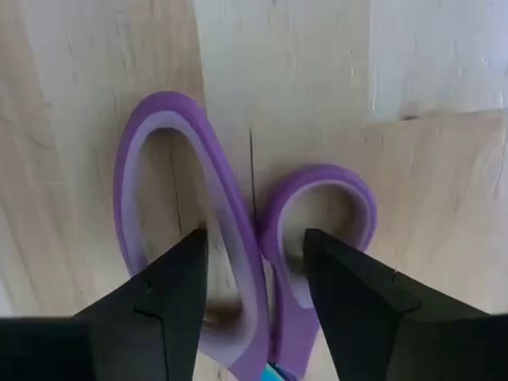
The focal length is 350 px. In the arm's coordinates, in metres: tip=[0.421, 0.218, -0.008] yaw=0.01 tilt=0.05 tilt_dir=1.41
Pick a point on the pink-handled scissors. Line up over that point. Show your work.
Pink-handled scissors: at (247, 345)
Where the gripper would land: (264, 246)
Offset right in the picture ≈ -0.005 m
Offset up in the picture ≈ -0.026 m
Picture right, in the arm's axes = (cos(yaw), sin(yaw)) = (cos(0.01), sin(0.01)) = (1.000, 0.010)
Picture up, in the arm's axes = (-sin(yaw), cos(yaw)) = (-0.010, 1.000)
Move = offset right × picture right + offset up × picture up = -0.005 × (1.000, 0.010) + (-0.026) × (-0.010, 1.000) = (-0.005, -0.026) m
Goal = tip + move = (0.421, 0.218) + (-0.005, -0.026) = (0.416, 0.192) m
Distance to move = √((-0.005)² + (-0.026)²) = 0.026 m
Lined up before the move (within 0.02 m)? 0.026 ≥ 0.02, so no
